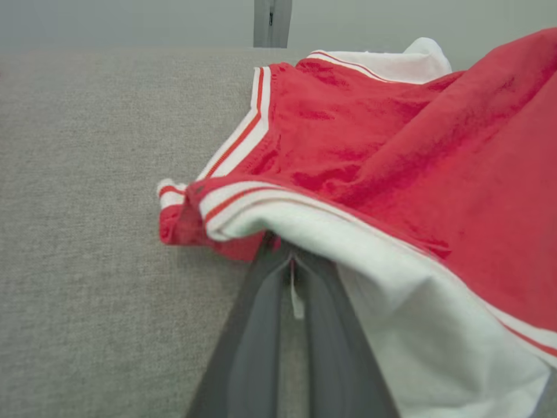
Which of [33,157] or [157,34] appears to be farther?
[157,34]

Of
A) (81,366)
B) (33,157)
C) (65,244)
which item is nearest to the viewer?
(81,366)

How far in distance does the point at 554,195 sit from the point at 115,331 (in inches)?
9.10

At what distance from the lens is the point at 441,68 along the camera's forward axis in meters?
0.255

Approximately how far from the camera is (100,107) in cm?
19.5

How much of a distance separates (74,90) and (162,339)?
0.670 ft

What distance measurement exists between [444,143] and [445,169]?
1.8 centimetres

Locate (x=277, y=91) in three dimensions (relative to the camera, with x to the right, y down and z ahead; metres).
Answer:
(-0.001, -0.091, 0.215)

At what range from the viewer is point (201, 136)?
184mm

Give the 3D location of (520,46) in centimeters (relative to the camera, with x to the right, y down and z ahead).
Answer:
(19.3, -13.0, 21.0)

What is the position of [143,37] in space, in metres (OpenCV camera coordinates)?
(-0.262, -0.333, 0.529)

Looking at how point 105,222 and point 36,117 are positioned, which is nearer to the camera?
point 105,222

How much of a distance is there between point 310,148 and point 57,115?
0.563ft

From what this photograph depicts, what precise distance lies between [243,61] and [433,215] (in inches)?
9.08

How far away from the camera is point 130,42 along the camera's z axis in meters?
0.529

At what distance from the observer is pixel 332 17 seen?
1.884ft

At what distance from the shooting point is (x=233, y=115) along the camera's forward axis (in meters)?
0.203

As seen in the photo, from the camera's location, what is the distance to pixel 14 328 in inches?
4.13

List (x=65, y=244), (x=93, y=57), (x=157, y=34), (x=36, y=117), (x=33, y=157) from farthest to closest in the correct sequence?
(x=157, y=34)
(x=93, y=57)
(x=36, y=117)
(x=33, y=157)
(x=65, y=244)

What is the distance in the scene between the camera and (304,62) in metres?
0.260

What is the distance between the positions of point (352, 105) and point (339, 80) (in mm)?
49

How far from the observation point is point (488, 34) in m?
0.672

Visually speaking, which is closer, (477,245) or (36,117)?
(477,245)
